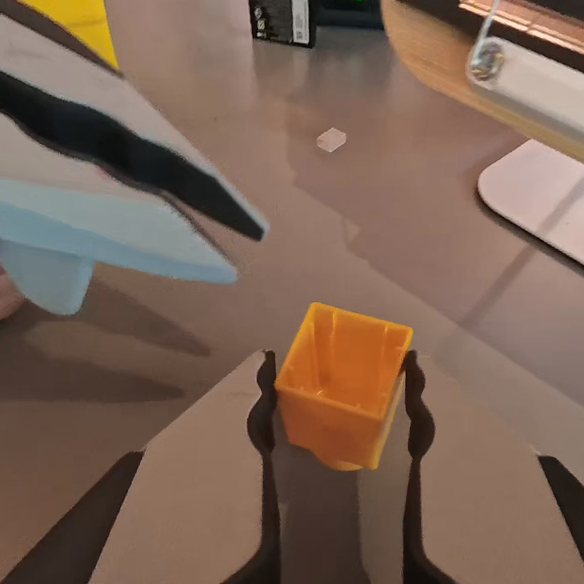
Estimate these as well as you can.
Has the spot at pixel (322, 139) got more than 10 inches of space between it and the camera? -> Yes
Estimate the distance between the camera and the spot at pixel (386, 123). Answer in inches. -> About 13.6 inches
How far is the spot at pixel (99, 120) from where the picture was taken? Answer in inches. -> About 6.5 inches
